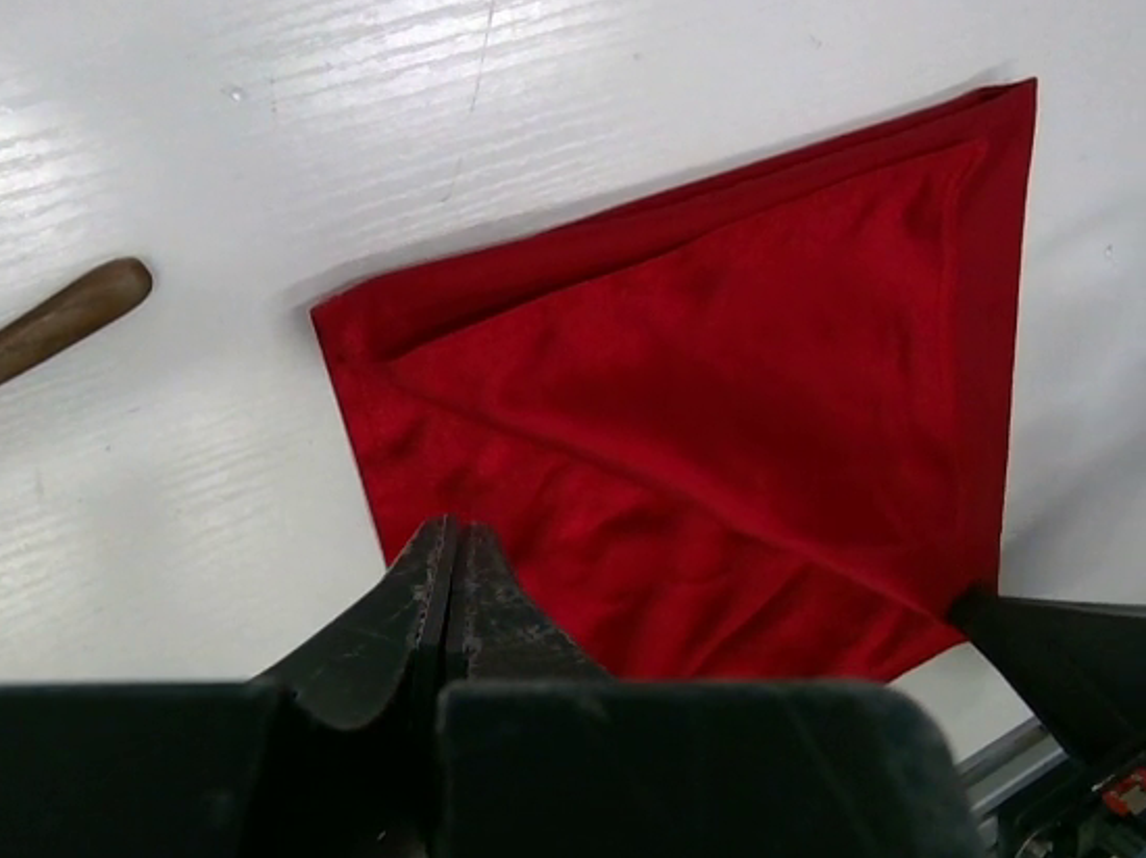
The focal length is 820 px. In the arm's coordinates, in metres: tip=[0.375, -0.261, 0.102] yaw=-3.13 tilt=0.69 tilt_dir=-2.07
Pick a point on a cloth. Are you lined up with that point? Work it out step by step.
Cloth: at (715, 400)
Spot straight below the gripper: (354, 419)
Gap right in the image ~ 0.120 m
Gap up in the image ~ -0.006 m (measured parallel to the ground, though from here the point appears above the landing spot)
Image right, in the arm's axes = (cos(yaw), sin(yaw)) = (cos(-3.13), sin(-3.13)) = (-1.000, -0.012)
Image up, in the arm's axes = (-sin(yaw), cos(yaw)) = (0.012, -1.000)
Move = gap right * image right + gap up * image up = 0.120 * (-1.000, -0.012) + (-0.006) * (0.012, -1.000) = (-0.120, 0.005) m
Target = tip + move = (0.375, -0.261) + (-0.120, 0.005) = (0.255, -0.256) m
Length of the move = sqrt((-0.120)**2 + 0.005**2) = 0.120 m
Lined up (within 0.02 m)? 0.120 >= 0.02, so no
